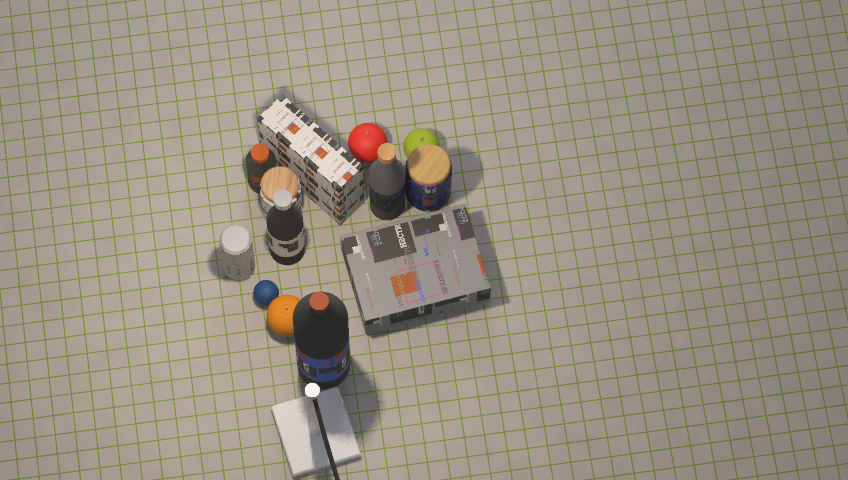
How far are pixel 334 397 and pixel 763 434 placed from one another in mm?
707

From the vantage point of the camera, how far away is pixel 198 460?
4.80 meters

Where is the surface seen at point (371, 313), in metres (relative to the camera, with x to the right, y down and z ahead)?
(-0.086, 0.121, 4.820)

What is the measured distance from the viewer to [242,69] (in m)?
5.04

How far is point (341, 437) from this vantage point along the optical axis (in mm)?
4796

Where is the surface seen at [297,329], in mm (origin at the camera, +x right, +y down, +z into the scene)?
(-199, 141, 4627)

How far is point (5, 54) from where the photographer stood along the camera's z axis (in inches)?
198.81

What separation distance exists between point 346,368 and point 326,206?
0.951 feet

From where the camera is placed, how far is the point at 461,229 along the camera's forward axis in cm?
487.3

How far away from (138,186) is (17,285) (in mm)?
265

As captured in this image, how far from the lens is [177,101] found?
502.1 cm

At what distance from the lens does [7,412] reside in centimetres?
482.2

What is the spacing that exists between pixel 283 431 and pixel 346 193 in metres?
0.41

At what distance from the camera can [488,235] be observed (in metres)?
4.94

